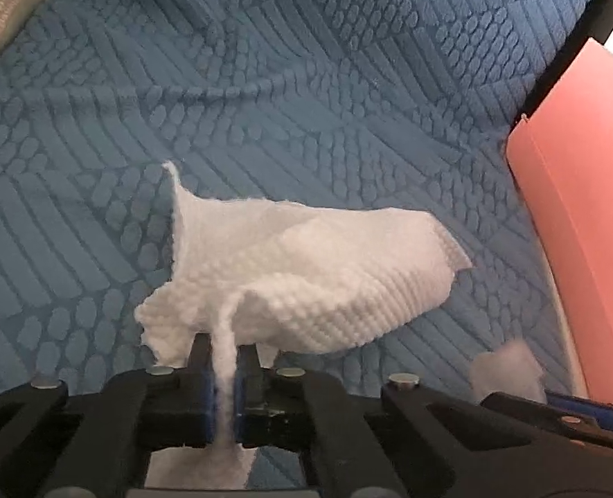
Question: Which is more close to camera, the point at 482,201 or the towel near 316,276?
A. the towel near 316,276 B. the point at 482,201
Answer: A.

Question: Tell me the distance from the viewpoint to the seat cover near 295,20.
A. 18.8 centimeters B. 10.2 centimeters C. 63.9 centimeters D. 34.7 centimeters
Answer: D.

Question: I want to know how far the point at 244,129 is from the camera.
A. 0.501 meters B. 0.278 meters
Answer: B.

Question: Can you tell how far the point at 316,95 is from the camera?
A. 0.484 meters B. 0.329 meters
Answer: B.

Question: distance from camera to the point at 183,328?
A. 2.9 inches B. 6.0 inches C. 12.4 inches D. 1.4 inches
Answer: B.

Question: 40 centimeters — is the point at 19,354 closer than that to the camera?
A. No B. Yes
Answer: B.

